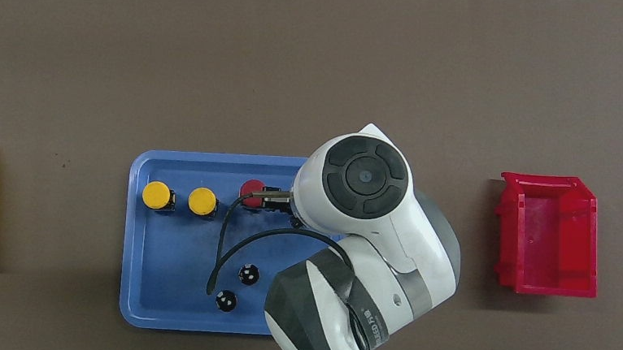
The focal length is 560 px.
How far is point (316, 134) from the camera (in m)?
0.87
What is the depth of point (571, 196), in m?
0.82
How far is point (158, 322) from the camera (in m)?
0.81
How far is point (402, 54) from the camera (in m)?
0.89
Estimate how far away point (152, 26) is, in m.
0.89
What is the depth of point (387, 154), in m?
0.45
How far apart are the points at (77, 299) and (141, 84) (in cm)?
34.8
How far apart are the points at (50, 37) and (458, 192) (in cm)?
68.5
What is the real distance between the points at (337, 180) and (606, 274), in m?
0.63
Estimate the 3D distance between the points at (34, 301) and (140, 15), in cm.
47.7
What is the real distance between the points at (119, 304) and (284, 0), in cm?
54.0
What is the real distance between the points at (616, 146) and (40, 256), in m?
0.91
